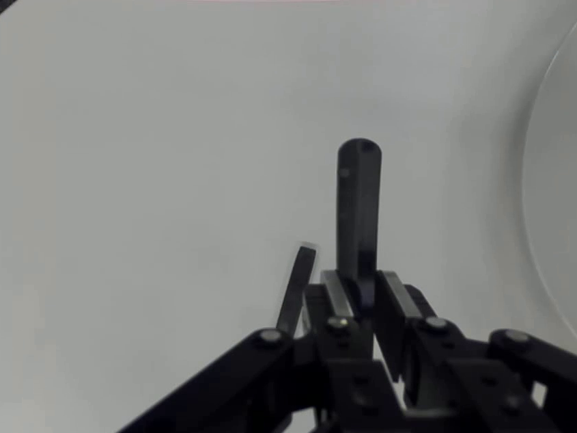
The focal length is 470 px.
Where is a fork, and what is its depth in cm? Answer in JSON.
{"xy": [358, 198], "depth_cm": 16.5}
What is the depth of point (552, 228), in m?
0.241
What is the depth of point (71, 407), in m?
0.288
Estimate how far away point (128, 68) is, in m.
0.278
